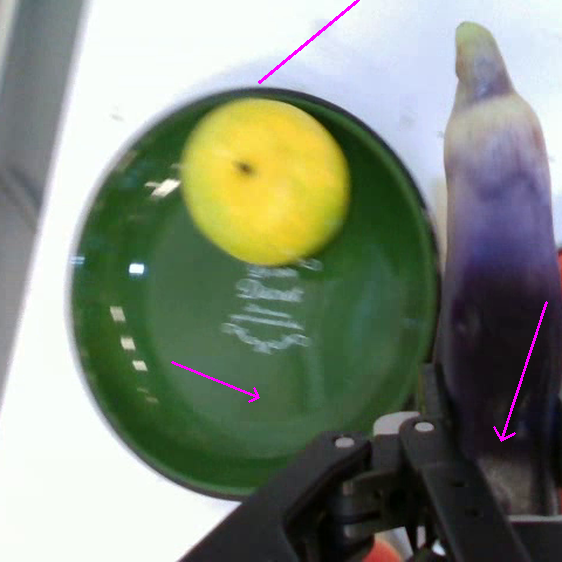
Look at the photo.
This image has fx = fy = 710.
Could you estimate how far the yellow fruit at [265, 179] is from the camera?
~34.0 centimeters
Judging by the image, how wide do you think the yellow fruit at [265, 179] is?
~8.8 centimeters
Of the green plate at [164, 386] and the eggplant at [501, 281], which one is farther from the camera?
The green plate
